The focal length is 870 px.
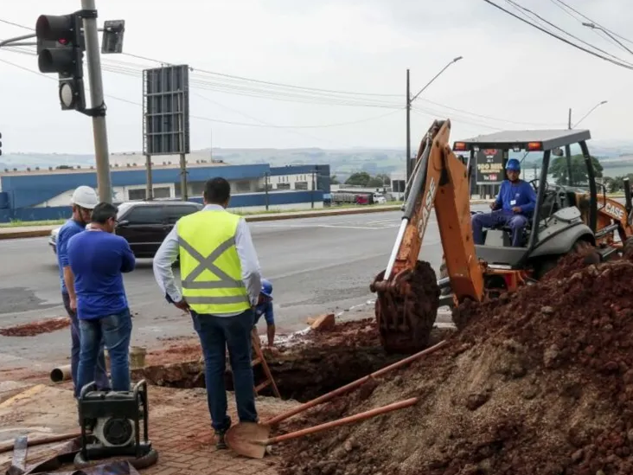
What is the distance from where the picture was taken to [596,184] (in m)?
11.7

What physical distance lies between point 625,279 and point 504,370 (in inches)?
47.3

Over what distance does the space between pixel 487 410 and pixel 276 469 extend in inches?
57.0

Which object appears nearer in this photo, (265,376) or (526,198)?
(265,376)

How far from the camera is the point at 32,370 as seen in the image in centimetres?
998

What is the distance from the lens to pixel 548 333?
5.96 meters

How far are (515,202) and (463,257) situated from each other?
6.52 ft

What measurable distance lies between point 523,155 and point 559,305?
16.1ft

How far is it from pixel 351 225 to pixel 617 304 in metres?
26.5

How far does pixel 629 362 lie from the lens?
5.41 m

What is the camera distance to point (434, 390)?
6150 mm

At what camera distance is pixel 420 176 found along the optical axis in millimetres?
8243

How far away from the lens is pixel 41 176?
61.0 m

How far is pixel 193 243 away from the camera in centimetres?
626

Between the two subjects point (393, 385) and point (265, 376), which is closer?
point (393, 385)

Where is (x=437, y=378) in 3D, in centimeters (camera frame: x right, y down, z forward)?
(88, 102, 632)

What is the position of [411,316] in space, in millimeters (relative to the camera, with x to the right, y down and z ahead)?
(839, 697, 7701)

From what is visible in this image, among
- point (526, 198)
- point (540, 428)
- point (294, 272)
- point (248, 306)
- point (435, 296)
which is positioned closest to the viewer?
point (540, 428)

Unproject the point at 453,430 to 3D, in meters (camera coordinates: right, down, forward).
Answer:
(0.88, 1.24, 5.58)

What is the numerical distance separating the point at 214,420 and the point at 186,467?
53cm

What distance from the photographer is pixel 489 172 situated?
1126 cm

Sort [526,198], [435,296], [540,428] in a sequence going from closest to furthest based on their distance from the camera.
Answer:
[540,428] → [435,296] → [526,198]
